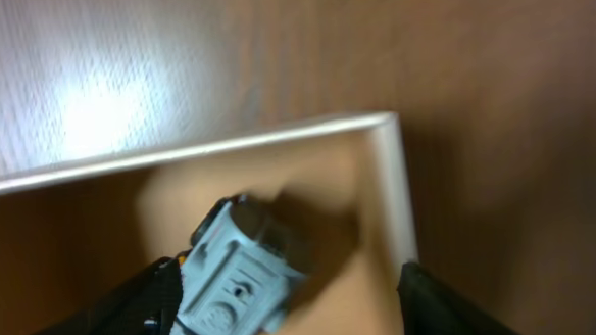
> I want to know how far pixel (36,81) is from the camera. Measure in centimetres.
It's roughly 19.0 centimetres from the lens.
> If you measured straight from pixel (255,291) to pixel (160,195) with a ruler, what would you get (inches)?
My estimate is 3.9 inches.
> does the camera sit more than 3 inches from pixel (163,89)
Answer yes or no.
yes
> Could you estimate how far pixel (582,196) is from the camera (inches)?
Depth: 7.7 inches.
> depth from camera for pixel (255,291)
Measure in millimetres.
Looks like 133 millimetres.
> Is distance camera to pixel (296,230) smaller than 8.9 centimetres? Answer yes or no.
no
